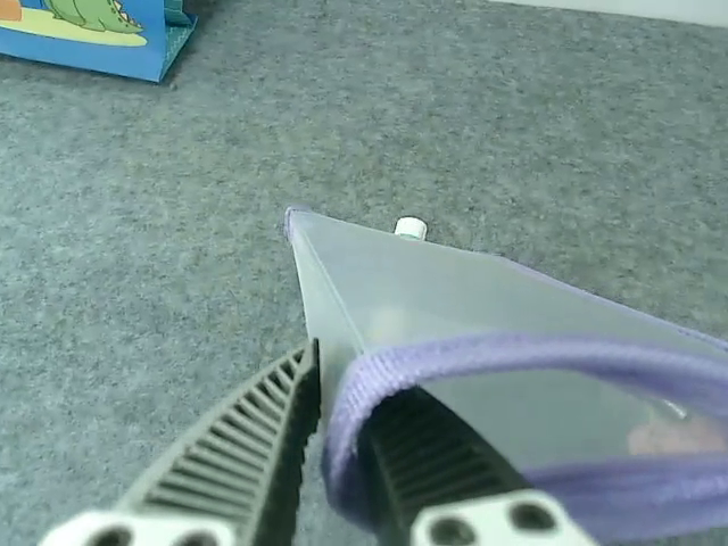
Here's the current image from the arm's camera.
The scene depth at the surface at (50, 171) is 0.364 metres.
The picture puts the surface at (65, 519) at a depth of 0.262 metres.
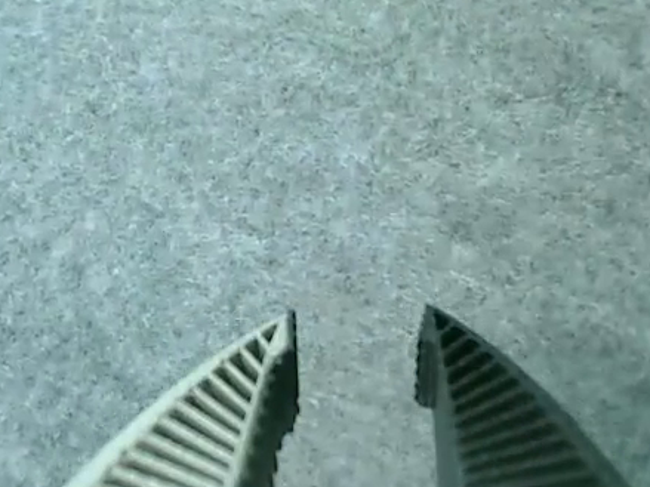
The scene depth at the surface at (418, 230) is 0.198 metres.
The picture puts the surface at (595, 125) at a depth of 0.194 metres.
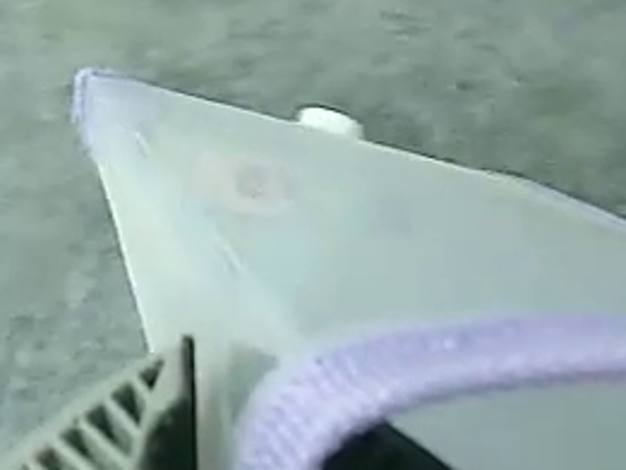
The scene depth at the surface at (329, 368) is 0.107 metres.
The picture puts the surface at (269, 106) at a depth of 0.345 metres.
